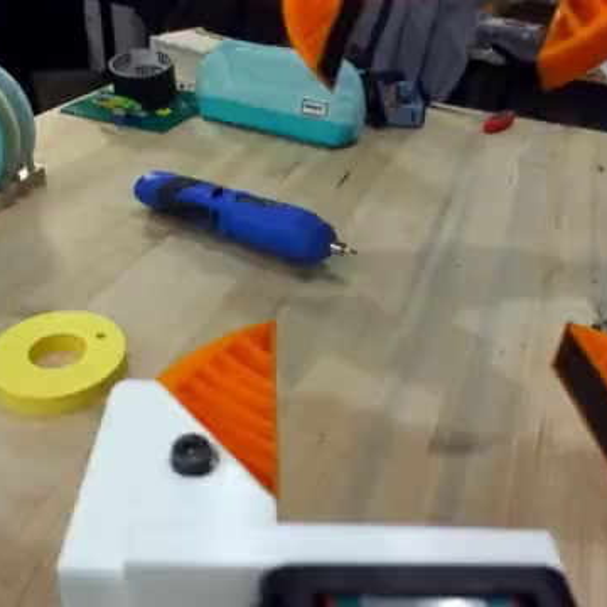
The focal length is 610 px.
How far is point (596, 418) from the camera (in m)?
0.176
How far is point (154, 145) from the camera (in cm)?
74.0
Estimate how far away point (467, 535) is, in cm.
10.4
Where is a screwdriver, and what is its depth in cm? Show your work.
Position in the image: (235, 206)
Endpoints: (230, 242), (247, 193)
Span in the image = sqrt((247 - 230)^2 + (242 - 193)^2) = 52 px
Actual span: about 4.6 cm
Depth = focal length * actual span / span in the image = 610 * 4.6 / 52 = 54.0 cm
